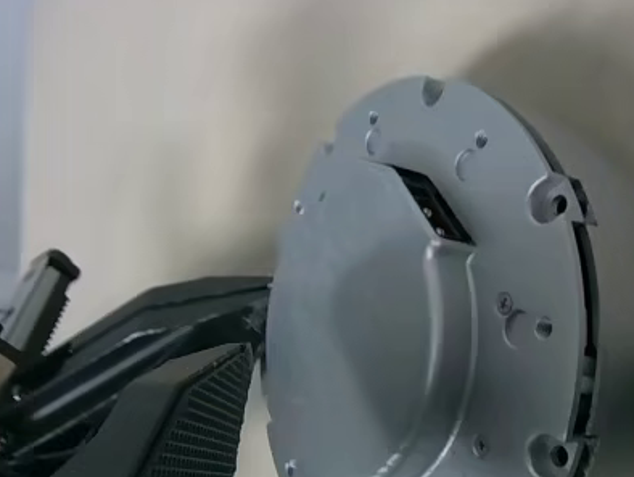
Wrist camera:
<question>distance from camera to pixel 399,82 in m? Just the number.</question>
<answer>0.110</answer>
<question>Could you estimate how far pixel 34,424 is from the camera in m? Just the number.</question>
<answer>0.146</answer>
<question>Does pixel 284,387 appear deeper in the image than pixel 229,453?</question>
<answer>Yes</answer>
